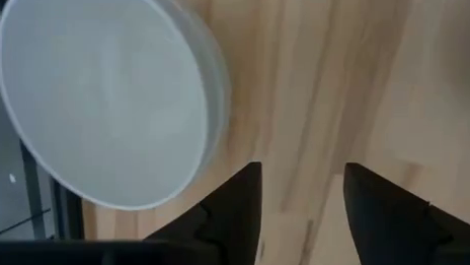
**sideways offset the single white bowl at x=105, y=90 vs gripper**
Left by 0.142 m

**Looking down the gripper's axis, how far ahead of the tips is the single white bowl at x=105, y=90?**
0.144 m

